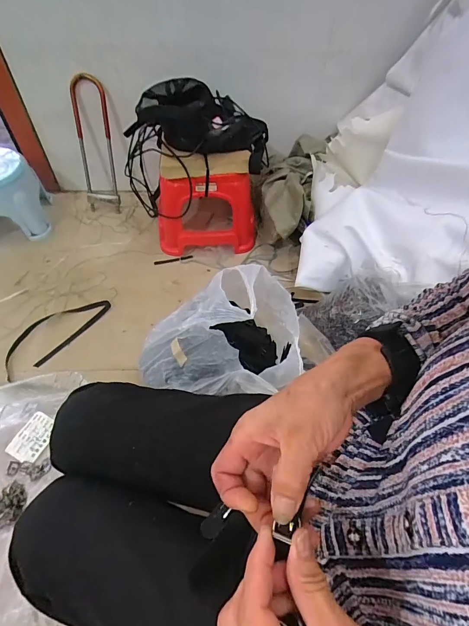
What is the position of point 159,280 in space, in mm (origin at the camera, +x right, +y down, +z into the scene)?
(-233, -100, 1043)

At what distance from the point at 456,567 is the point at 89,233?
1232 millimetres

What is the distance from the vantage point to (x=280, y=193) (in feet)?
3.36

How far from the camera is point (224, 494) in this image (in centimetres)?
22.7

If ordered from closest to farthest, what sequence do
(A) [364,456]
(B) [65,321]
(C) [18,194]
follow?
(A) [364,456], (B) [65,321], (C) [18,194]

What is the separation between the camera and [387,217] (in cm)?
90.8

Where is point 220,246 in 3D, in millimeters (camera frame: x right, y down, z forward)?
(-45, -211, 1078)

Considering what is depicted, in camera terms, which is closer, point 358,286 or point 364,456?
point 364,456

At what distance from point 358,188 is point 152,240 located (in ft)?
2.23

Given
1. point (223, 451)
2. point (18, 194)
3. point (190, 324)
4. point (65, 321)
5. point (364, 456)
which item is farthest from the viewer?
point (18, 194)

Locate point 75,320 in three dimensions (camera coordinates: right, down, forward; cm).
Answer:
(-44.5, 2.0, 93.9)

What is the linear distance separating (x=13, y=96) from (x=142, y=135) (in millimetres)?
418

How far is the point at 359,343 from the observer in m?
0.28

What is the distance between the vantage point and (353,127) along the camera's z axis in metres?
0.98

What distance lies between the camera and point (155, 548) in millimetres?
295

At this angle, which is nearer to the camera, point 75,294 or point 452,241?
point 452,241

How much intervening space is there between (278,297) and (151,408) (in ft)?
1.34

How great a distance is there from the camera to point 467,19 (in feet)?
2.42

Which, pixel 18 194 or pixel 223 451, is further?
pixel 18 194

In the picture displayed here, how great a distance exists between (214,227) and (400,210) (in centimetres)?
63.9

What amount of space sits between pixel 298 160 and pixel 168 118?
0.47 meters

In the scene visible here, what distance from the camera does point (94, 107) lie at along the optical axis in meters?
1.04

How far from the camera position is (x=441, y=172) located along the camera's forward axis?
0.83 meters
